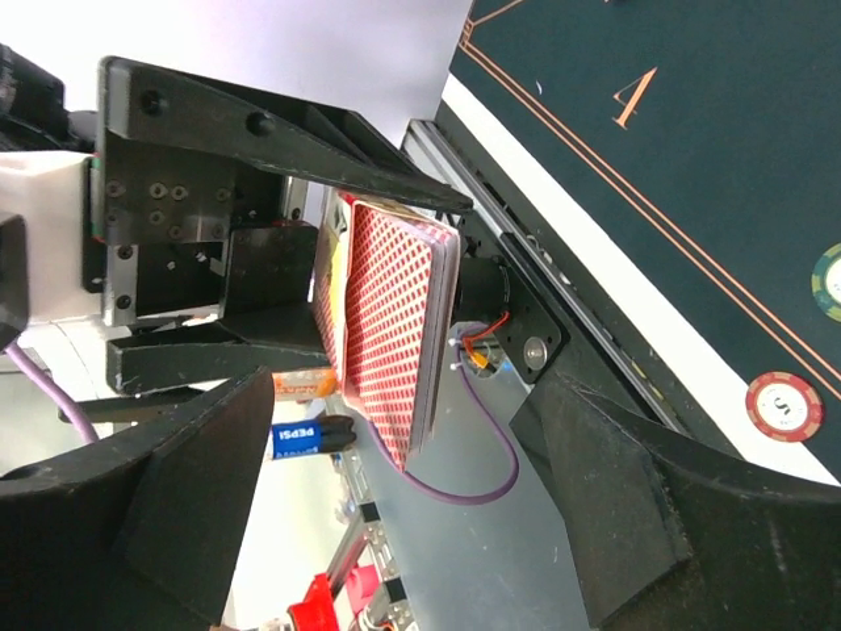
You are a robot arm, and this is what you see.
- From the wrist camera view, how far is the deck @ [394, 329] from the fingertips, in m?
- 0.015 m.
